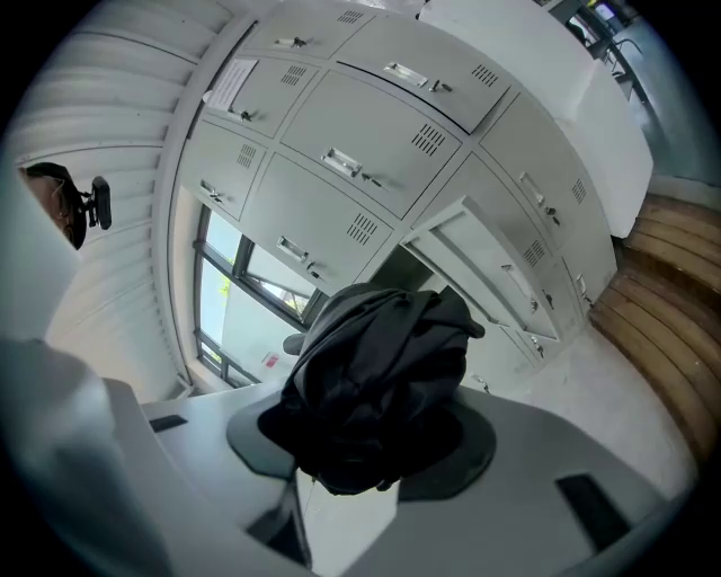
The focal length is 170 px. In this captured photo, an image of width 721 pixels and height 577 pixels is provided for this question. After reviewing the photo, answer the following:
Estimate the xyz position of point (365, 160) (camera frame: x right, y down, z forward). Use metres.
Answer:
(0.010, -0.317, 0.365)

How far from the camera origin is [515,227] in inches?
14.27

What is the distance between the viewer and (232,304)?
1.671m

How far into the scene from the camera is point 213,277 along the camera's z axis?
62.34 inches

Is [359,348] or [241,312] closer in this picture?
[359,348]

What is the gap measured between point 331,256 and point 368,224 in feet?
0.459

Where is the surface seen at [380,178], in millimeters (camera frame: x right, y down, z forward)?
(46, -273, 379)

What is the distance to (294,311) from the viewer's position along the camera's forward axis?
1543 millimetres

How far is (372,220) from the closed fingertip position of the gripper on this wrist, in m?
0.396

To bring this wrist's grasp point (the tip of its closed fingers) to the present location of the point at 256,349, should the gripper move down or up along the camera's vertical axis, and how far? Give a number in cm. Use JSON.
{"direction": "down", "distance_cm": 43.8}

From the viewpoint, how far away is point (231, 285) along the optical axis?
61.38 inches

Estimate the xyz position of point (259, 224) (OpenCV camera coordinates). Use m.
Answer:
(-0.324, -0.202, 0.477)

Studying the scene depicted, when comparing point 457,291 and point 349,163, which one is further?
point 457,291

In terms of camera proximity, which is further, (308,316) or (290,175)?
(308,316)

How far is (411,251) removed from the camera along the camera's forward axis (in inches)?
17.17

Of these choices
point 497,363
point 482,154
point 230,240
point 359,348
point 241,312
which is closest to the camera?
point 359,348

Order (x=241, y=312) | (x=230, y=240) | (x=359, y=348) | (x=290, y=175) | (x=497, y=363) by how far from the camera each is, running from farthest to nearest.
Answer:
(x=241, y=312), (x=230, y=240), (x=497, y=363), (x=290, y=175), (x=359, y=348)

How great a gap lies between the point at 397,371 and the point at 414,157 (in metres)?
0.464

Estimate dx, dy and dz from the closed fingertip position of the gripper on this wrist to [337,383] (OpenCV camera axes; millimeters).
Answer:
(-3, -12, -40)

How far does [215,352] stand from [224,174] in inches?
109.72

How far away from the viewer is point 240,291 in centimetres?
156.6

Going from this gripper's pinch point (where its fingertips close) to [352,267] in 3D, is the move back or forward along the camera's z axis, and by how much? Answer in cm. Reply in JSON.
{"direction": "forward", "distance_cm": 38.4}

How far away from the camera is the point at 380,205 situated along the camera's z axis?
16.05 inches

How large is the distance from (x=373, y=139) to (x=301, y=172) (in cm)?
20.8

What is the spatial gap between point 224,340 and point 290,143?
2680 mm

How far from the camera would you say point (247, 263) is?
4.621 ft

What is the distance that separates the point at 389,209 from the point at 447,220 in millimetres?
196
